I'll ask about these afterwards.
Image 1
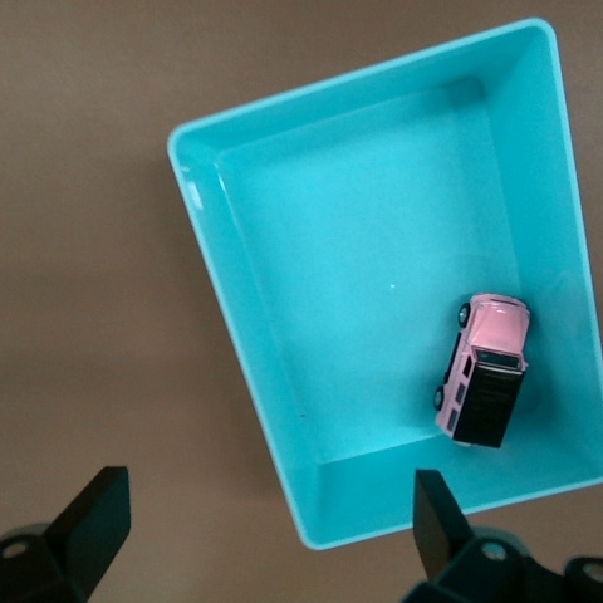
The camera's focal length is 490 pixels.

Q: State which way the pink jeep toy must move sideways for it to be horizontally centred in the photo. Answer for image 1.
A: left
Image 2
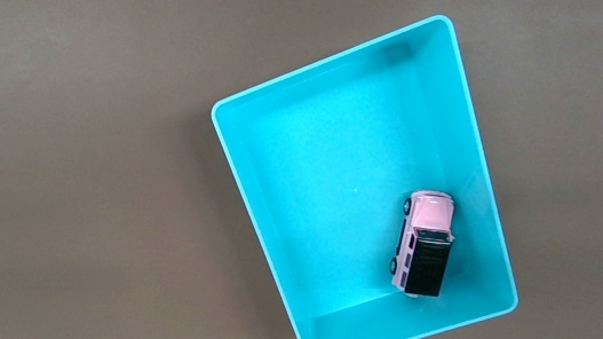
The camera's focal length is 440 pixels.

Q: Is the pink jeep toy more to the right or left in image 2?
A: right
